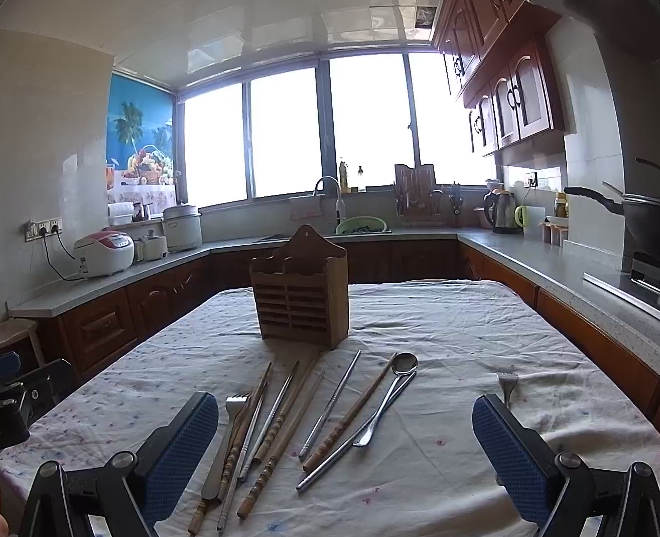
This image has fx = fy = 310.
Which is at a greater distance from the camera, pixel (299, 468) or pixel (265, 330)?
Pixel (265, 330).
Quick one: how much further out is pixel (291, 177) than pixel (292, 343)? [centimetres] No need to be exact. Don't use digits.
One hundred ninety-one centimetres.
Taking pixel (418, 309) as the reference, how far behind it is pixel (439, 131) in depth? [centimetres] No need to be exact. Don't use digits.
One hundred fifty-two centimetres.
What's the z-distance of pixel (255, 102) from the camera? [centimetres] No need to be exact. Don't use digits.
Two hundred thirty-three centimetres.
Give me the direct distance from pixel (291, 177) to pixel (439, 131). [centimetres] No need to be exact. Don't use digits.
One hundred twenty-one centimetres.
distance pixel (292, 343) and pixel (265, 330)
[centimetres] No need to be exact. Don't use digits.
Six centimetres.
